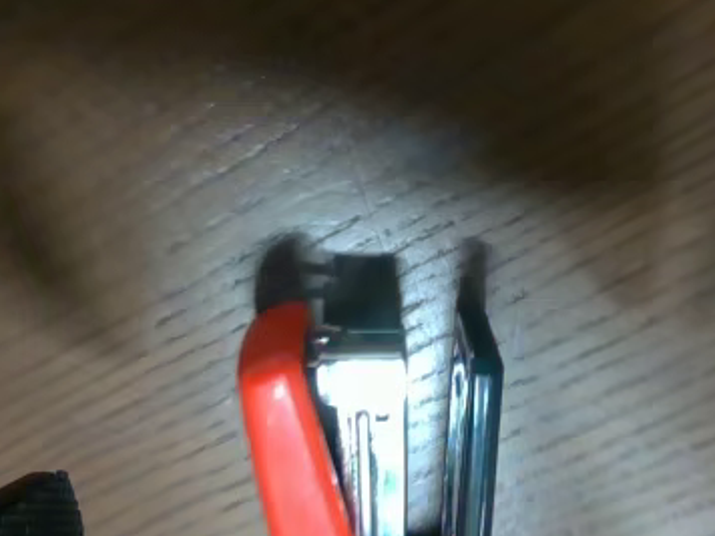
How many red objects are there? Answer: There is one red object.
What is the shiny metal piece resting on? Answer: It appears to be resting on a wood-grain surface.
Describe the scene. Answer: A small item with a glossy coloured handle and shiny metal parts, possibly a stapler, sits on a brownish wood-grain surface. The view is close and a little blurry, with dark shadows across the top. Part of a dark object shows at the lower left edge.
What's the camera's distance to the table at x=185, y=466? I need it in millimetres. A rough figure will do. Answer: 131mm
